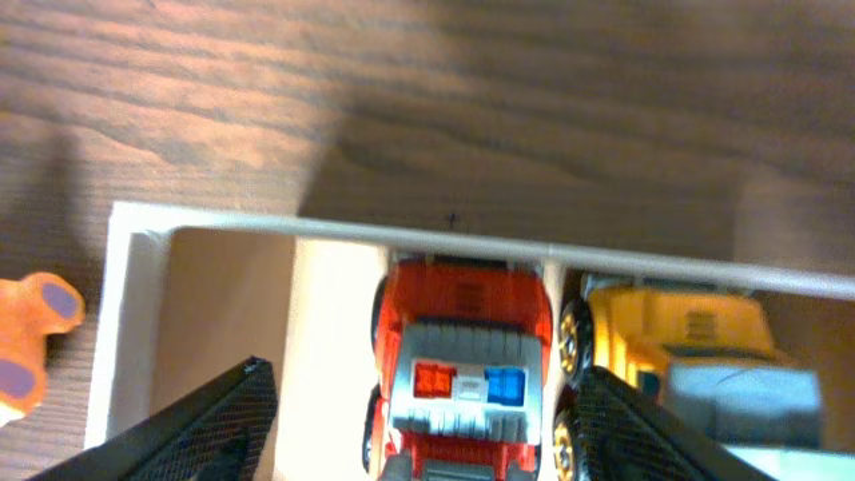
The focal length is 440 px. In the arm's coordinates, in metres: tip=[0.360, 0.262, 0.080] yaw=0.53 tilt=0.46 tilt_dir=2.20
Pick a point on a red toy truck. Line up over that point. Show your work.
Red toy truck: at (461, 322)
Where the gripper would land: (425, 381)
Error right in the image ≈ 0.010 m
Error up in the image ≈ 0.013 m
Image right, in the arm's axes = (cos(yaw), sin(yaw)) = (cos(0.53), sin(0.53)) = (0.863, 0.506)
Image up, in the arm's axes = (-sin(yaw), cos(yaw)) = (-0.506, 0.863)
Move = error right × image right + error up × image up = 0.010 × (0.863, 0.506) + 0.013 × (-0.506, 0.863) = (0.002, 0.016) m
Target = tip + move = (0.360, 0.262) + (0.002, 0.016) = (0.362, 0.278) m
Distance to move = √(0.002² + 0.016²) = 0.016 m
Lined up before moving (within 0.02 m)? 0.016 < 0.02, so yes
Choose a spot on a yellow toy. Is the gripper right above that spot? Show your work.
Yellow toy: at (40, 301)
Where the gripper would land: (425, 381)
Error right in the image ≈ -0.153 m
Error up in the image ≈ 0.011 m
Image right, in the arm's axes = (cos(yaw), sin(yaw)) = (cos(0.53), sin(0.53)) = (0.863, 0.506)
Image up, in the arm's axes = (-sin(yaw), cos(yaw)) = (-0.506, 0.863)
Move = error right × image right + error up × image up = -0.153 × (0.863, 0.506) + 0.011 × (-0.506, 0.863) = (-0.138, -0.068) m
Target = tip + move = (0.360, 0.262) + (-0.138, -0.068) = (0.222, 0.194) m
Distance to move = √((-0.138)² + (-0.068)²) = 0.154 m
Lined up (within 0.02 m)? 0.154 ≥ 0.02, so no
